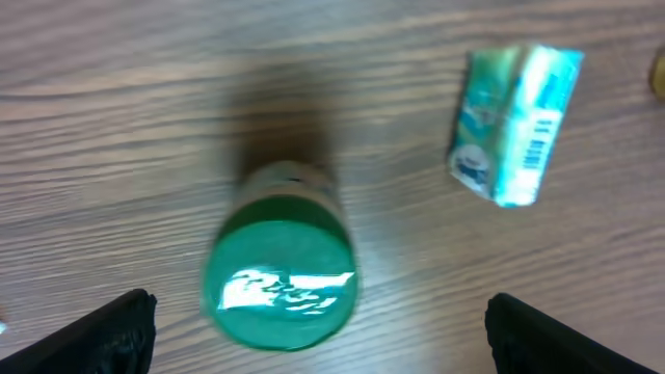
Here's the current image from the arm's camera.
> In the camera image, the small teal packet at (515, 124) is present on which side of the jar: right or left?
right
> Suppose someone mistakenly exchanged the positions of the small teal packet at (515, 124) and the jar. Would the jar end up on the right or left of the small teal packet at (515, 124) from this camera's view?
right
